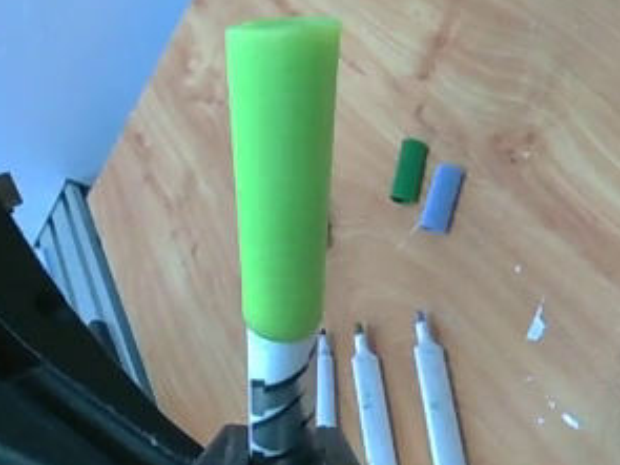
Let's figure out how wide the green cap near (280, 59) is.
1.1 cm
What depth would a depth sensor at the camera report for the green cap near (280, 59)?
8.7 cm
